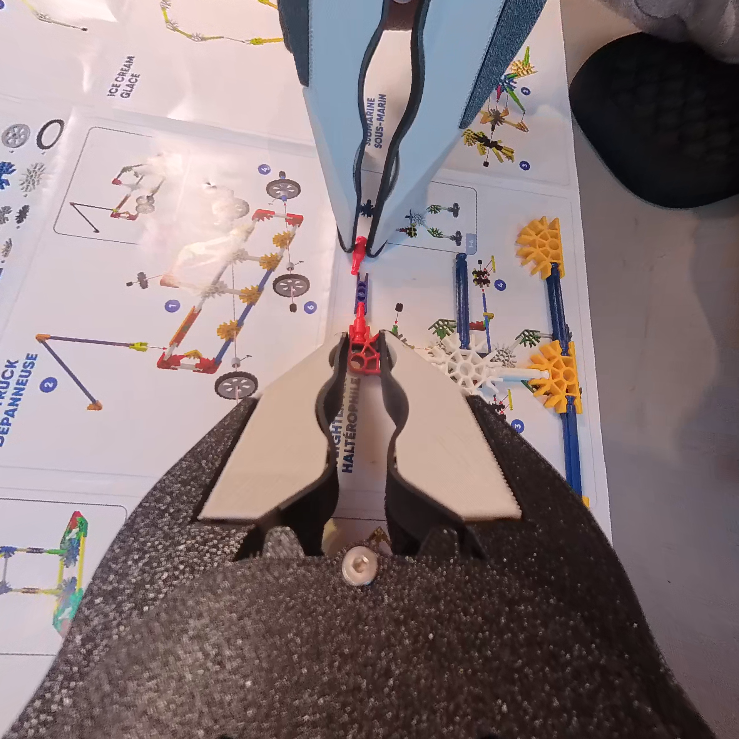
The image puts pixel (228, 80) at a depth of 0.183 meters.
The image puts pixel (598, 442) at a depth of 0.157 meters.
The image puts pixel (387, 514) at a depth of 0.137 meters.
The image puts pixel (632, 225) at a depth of 0.192 meters.
